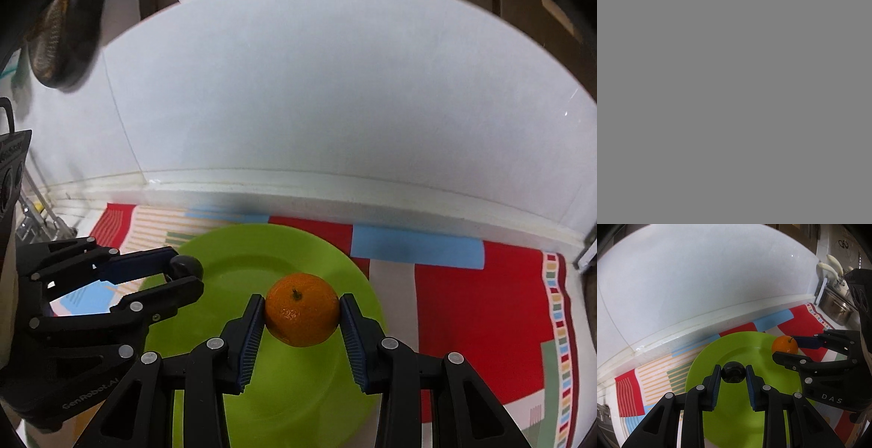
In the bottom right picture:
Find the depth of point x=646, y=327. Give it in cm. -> 13.8 cm
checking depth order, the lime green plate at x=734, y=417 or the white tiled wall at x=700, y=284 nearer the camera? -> the lime green plate
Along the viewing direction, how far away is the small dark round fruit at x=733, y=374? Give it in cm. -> 11.0 cm
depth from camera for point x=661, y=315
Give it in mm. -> 144 mm
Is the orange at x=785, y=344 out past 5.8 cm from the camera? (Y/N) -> Y
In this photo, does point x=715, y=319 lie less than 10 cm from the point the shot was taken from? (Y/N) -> N
